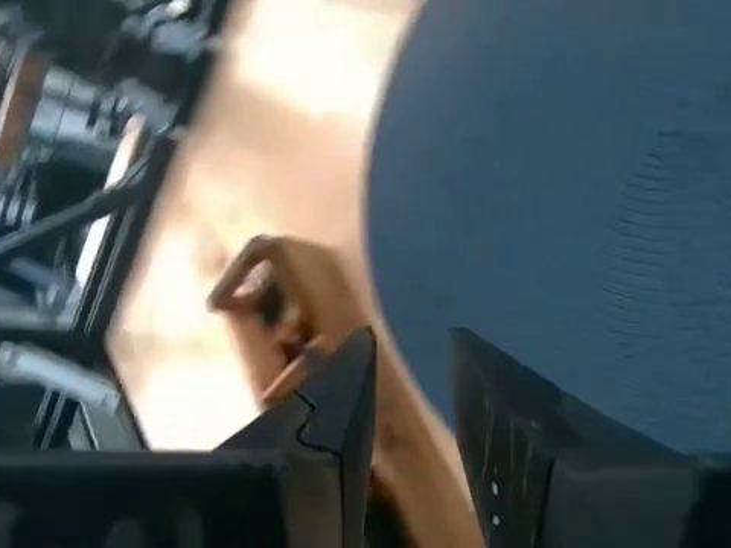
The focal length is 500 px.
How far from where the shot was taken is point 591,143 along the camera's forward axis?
0.243 metres

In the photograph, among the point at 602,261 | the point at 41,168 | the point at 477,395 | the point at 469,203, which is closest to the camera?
the point at 477,395

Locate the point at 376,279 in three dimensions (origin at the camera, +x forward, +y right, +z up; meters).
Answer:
(0.328, 0.008, -0.003)

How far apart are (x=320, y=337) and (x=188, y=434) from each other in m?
0.257

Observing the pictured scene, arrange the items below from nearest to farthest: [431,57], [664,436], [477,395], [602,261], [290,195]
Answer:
[477,395], [664,436], [602,261], [431,57], [290,195]

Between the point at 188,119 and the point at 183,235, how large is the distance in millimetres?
141

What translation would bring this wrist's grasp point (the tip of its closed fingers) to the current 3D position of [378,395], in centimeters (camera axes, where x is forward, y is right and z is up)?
(19.7, -0.4, -5.6)

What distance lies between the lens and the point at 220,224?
1.591 ft

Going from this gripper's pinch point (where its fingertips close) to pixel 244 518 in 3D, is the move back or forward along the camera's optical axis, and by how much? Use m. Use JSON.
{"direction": "back", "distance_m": 0.074}

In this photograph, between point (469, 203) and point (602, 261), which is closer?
point (602, 261)

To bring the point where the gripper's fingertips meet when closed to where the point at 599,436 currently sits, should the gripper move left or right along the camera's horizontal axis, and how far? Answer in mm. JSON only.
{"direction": "right", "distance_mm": 19}

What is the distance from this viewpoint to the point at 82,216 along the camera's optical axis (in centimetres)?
56.0

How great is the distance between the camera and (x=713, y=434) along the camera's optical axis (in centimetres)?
18.8

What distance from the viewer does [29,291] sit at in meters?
0.598

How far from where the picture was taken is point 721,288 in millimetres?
195

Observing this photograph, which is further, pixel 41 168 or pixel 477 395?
pixel 41 168

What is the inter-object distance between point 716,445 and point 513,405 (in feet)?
0.549

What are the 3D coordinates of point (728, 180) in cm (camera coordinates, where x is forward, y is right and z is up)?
(20.0, 14.9, 3.9)

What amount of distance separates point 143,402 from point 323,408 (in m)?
0.538

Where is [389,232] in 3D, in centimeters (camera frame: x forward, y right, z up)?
(32.7, 1.6, 2.8)

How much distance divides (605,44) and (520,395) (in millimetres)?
239

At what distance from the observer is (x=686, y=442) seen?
19.3 centimetres

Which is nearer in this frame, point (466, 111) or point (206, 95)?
point (466, 111)

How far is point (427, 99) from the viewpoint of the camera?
1.063 ft

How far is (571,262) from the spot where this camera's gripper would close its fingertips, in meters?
0.160

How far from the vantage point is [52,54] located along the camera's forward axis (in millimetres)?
483

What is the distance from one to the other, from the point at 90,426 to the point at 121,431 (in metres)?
0.093
